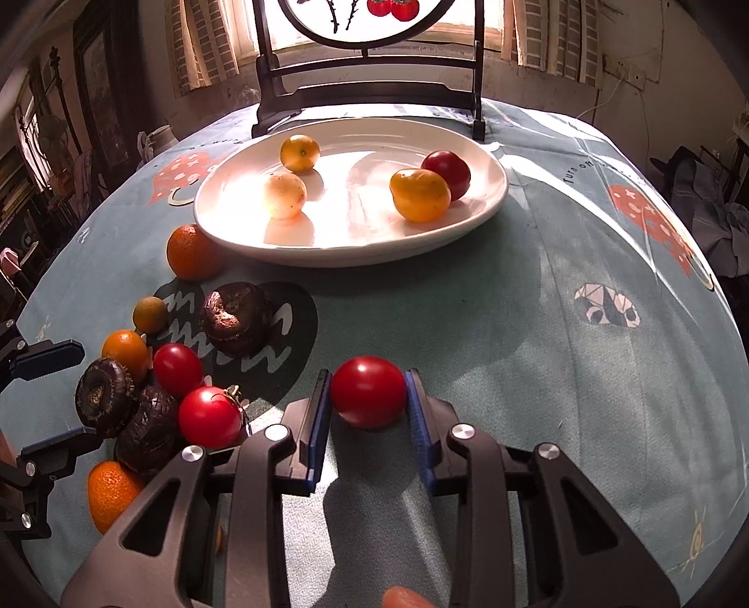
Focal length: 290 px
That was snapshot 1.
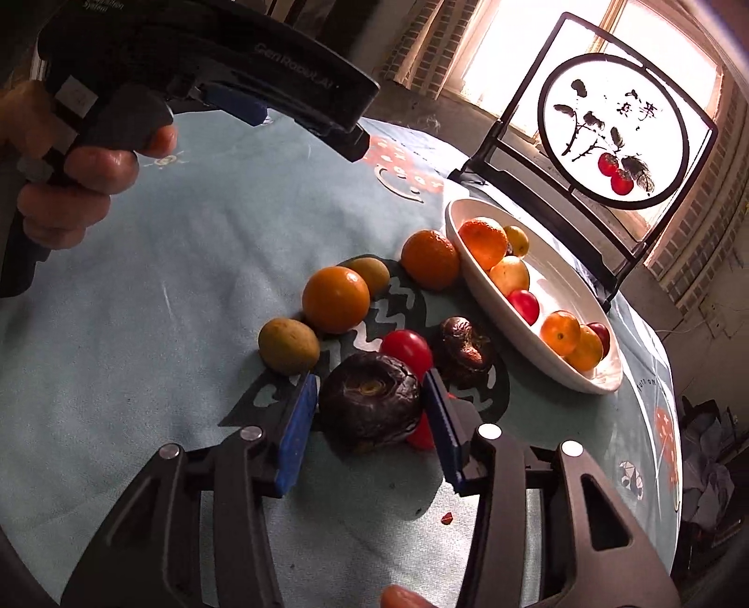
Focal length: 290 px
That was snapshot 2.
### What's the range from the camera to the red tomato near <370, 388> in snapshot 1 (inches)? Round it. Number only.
4

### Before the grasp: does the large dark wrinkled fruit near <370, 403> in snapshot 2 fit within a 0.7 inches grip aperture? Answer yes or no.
No

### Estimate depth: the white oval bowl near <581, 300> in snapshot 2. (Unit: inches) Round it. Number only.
12

